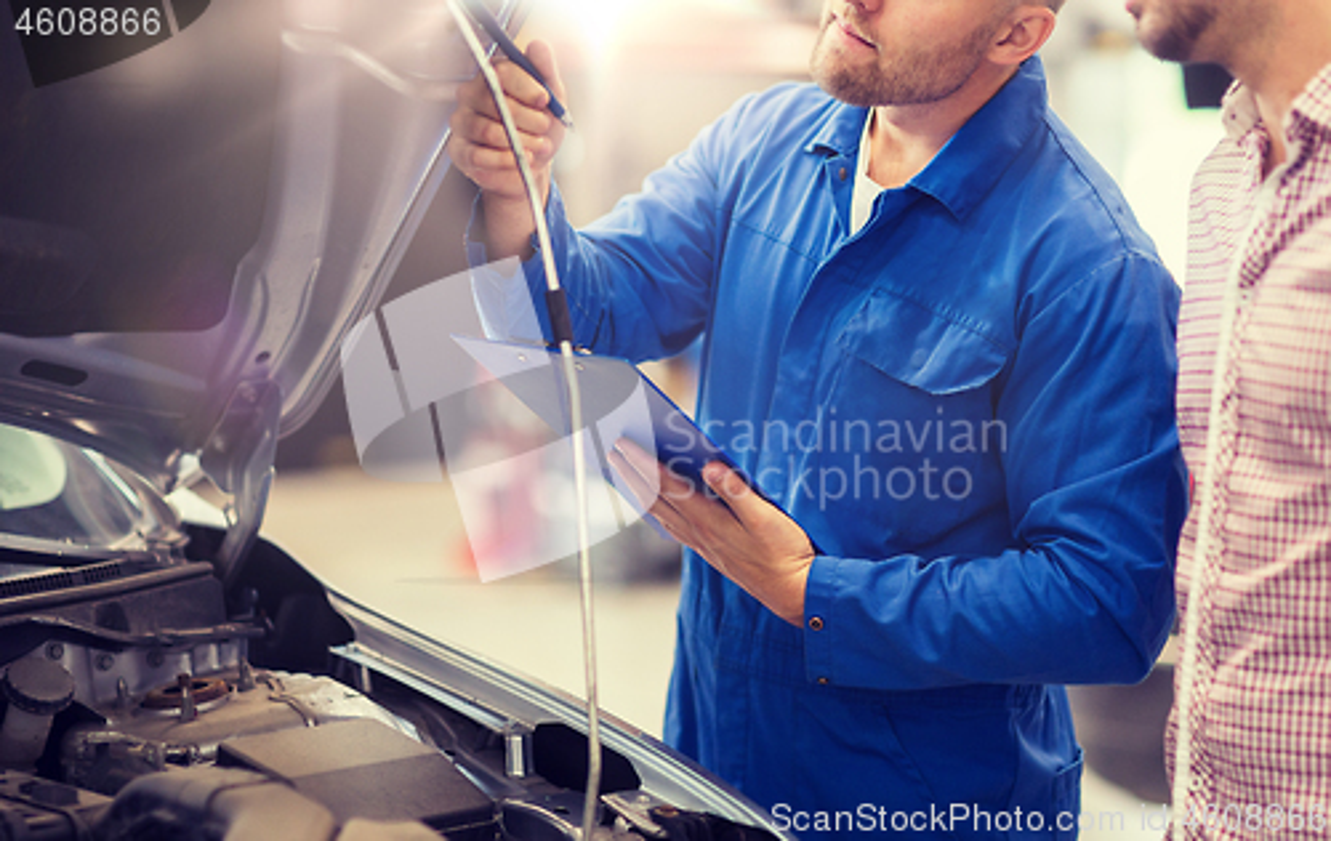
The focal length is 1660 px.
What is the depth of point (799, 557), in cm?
139.8
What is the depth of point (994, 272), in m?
1.399
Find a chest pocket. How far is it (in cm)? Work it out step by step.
Pixel: (917, 424)
Edge pixels: (901, 299), (930, 544)
Apparent size = √((930 − 901)² + (544 − 299)²) = 247 px
Physical size ≈ 21.2 cm
Distance from the camera = focal length × physical size ÷ apparent size = 1660 × 21.2 ÷ 247 = 142.5 cm
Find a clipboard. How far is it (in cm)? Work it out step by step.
Pixel: (605, 411)
Edge pixels: (453, 334), (770, 501)
Apparent size = √((770 − 453)² + (501 − 334)²) = 358 px
Physical size ≈ 28.2 cm
Distance from the camera = focal length × physical size ÷ apparent size = 1660 × 28.2 ÷ 358 = 130.8 cm
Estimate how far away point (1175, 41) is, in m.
1.177
